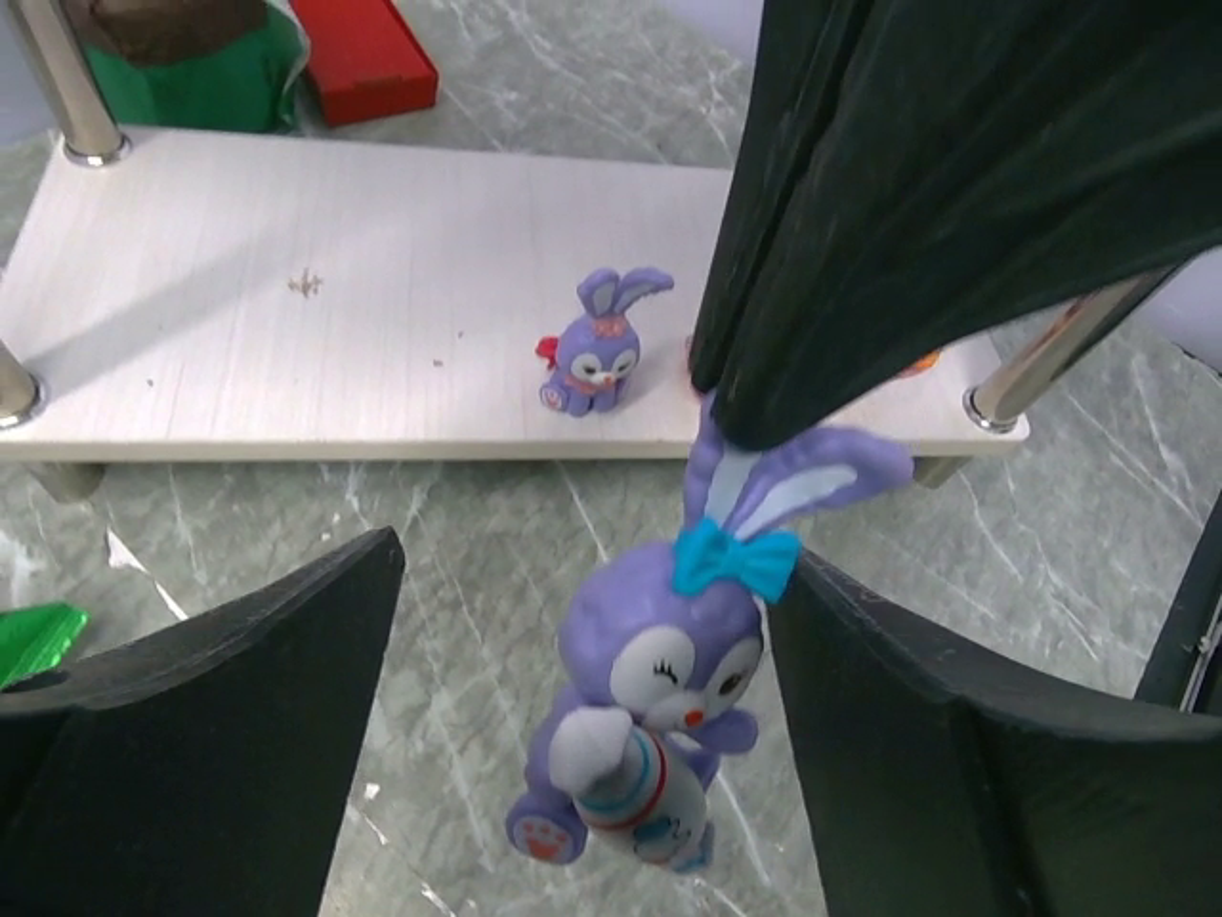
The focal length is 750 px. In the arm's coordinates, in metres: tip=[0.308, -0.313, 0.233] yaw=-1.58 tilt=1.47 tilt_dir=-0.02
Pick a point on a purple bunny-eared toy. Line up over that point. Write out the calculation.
Purple bunny-eared toy: at (592, 358)
Where the gripper would land: (512, 773)
Error right in the picture ≈ 0.014 m
Error up in the picture ≈ 0.141 m
Picture right, in the arm's axes = (cos(yaw), sin(yaw)) = (cos(-1.58), sin(-1.58)) = (-0.009, -1.000)
Picture up, in the arm's axes = (-sin(yaw), cos(yaw)) = (1.000, -0.009)
Move = error right × picture right + error up × picture up = 0.014 × (-0.009, -1.000) + 0.141 × (1.000, -0.009) = (0.141, -0.015) m
Target = tip + move = (0.308, -0.313) + (0.141, -0.015) = (0.449, -0.328) m
Length of the move = √(0.141² + (-0.015)²) = 0.142 m
Lined up before moving (within 0.02 m)? 0.142 ≥ 0.02, so no
